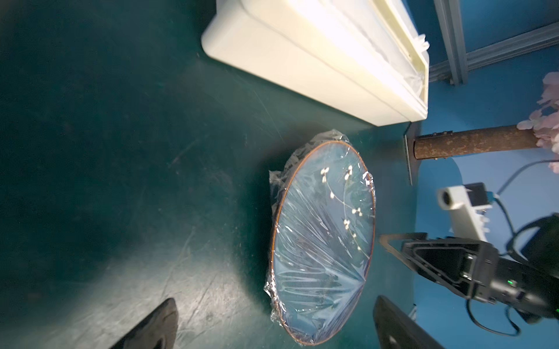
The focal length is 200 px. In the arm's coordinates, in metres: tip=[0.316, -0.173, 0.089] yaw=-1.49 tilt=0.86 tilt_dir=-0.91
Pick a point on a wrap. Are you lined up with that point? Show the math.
Wrap: pixel (318, 250)
Spot straight below the gripper: (207, 248)
Gap right in the image ~ 0.118 m
Gap up in the image ~ -0.027 m
Image right, in the arm's axes = (cos(yaw), sin(yaw)) = (cos(-1.49), sin(-1.49)) = (0.081, -0.997)
Image up, in the arm's axes = (-sin(yaw), cos(yaw)) = (0.997, 0.081)
Move = gap right * image right + gap up * image up = 0.118 * (0.081, -0.997) + (-0.027) * (0.997, 0.081) = (-0.017, -0.120) m
New position = tip + move = (0.316, -0.173) + (-0.017, -0.120) = (0.299, -0.293) m
Length of the move = sqrt((-0.017)**2 + (-0.120)**2) = 0.121 m
Lined up (within 0.02 m)? 0.121 >= 0.02, so no
